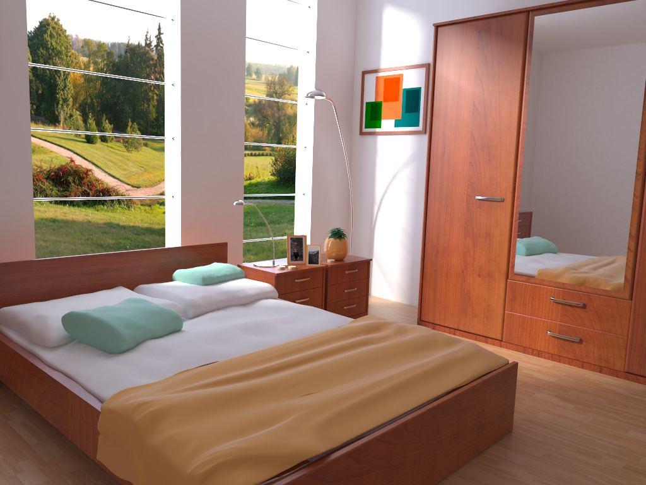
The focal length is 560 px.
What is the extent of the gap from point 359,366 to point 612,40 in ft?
7.10

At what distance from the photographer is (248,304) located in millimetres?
3017

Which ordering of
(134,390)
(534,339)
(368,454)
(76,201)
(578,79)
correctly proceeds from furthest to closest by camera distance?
(76,201), (534,339), (578,79), (134,390), (368,454)

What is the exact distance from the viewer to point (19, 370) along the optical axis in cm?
226

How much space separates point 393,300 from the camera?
179 inches

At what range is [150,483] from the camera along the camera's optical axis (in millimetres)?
1541

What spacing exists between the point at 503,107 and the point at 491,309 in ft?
4.02

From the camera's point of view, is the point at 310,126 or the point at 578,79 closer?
the point at 578,79

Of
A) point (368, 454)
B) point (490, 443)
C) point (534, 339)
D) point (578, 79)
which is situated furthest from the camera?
point (534, 339)

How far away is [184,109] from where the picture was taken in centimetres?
355

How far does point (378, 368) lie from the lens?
2.10 m

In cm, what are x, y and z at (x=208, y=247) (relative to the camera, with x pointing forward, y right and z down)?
(350, -72, 3)

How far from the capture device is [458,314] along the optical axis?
3.62m

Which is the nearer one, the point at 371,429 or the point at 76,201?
the point at 371,429

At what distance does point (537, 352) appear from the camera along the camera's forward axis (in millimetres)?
3275

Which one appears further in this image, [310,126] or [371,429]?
[310,126]

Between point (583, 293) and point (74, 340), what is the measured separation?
2.58m

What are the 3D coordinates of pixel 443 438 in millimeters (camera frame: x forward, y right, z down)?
(1907, 410, 668)

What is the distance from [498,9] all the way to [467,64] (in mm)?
634

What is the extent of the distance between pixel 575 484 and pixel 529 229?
163 centimetres

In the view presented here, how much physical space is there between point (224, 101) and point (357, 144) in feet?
4.40

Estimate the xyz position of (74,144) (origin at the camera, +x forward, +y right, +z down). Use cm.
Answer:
(511, -227, -89)

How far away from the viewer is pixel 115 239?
5.47m
